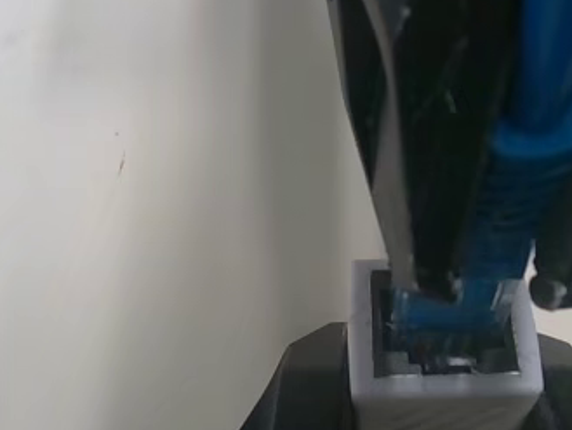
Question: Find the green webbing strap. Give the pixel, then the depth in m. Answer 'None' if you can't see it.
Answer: None

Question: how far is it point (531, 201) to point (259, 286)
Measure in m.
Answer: 0.064 m

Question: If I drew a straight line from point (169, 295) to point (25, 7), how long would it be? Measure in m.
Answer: 0.076 m

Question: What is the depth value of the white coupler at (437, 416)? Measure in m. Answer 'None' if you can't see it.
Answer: 0.074 m

